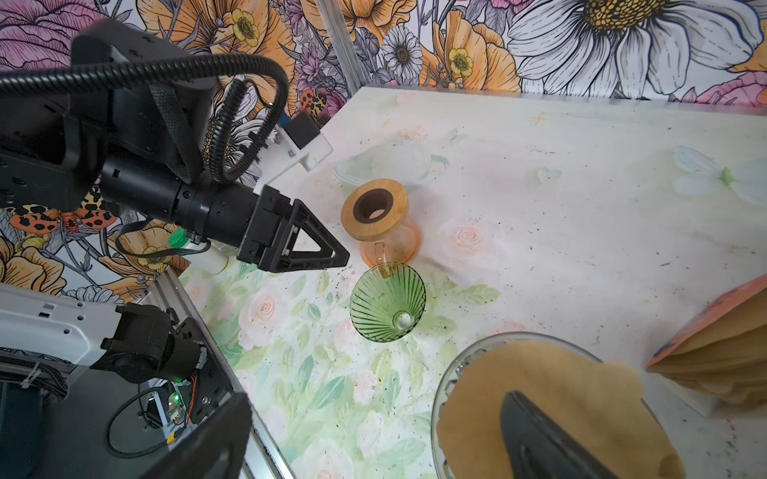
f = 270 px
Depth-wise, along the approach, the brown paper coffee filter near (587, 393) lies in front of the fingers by 3 centimetres.
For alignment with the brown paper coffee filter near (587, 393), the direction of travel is right.
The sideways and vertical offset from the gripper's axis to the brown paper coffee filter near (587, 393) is 12 centimetres right and 4 centimetres down.
